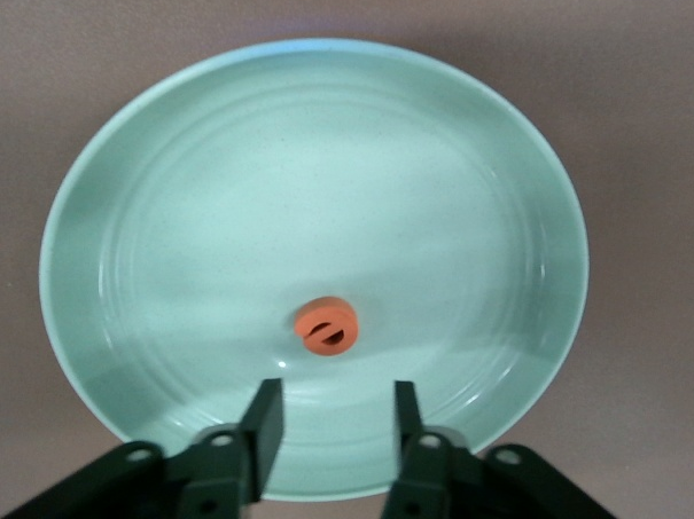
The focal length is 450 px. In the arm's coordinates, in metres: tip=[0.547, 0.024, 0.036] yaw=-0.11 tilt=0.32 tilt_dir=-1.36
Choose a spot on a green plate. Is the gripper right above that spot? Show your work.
Green plate: pixel (231, 187)
Spot straight below the gripper: (336, 356)
Error right in the image ≈ -0.036 m
Error up in the image ≈ 0.076 m
Image right, in the arm's axes = (cos(yaw), sin(yaw)) = (cos(-0.11), sin(-0.11)) = (0.994, -0.110)
Image up, in the arm's axes = (-sin(yaw), cos(yaw)) = (0.110, 0.994)
Move = error right · image right + error up · image up = -0.036 · (0.994, -0.110) + 0.076 · (0.110, 0.994) = (-0.027, 0.080) m
Target = tip + move = (0.547, 0.024) + (-0.027, 0.080) = (0.520, 0.104) m
Distance to move = √((-0.027)² + 0.080²) = 0.084 m
Lined up (within 0.02 m)? 0.084 ≥ 0.02, so no
